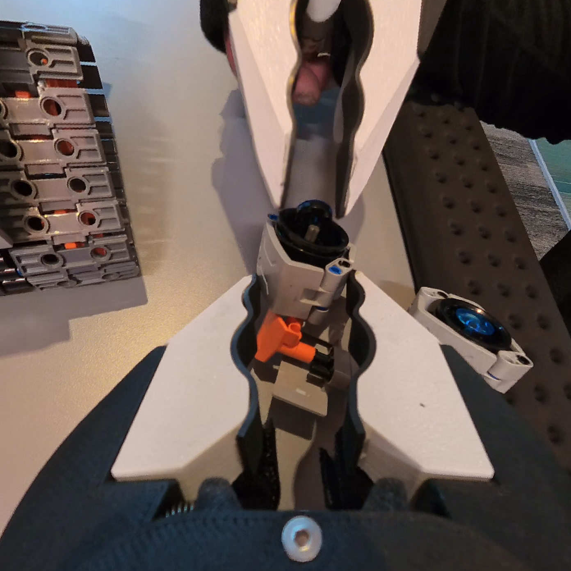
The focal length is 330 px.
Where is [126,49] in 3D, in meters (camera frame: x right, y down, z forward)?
(-0.105, -0.157, 0.244)

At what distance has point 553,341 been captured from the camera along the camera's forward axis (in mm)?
193

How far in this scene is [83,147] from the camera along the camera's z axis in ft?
0.41

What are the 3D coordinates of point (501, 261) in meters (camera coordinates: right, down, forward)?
(0.145, -0.014, 0.213)

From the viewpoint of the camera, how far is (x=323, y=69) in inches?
7.12

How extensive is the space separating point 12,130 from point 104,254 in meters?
0.05

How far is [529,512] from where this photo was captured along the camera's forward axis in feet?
0.17

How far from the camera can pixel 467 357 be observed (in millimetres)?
119

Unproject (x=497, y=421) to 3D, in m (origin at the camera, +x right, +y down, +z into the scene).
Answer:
(0.046, 0.030, 0.066)

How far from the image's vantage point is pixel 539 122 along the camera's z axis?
12.33 inches

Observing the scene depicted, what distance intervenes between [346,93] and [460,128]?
0.19 meters

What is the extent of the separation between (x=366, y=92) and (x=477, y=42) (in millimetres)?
215

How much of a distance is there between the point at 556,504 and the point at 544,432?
151 mm

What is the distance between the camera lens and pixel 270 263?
0.13m

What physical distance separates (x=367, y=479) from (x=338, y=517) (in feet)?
0.35

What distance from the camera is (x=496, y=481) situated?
2.18 inches

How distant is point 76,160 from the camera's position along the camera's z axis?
0.12 meters
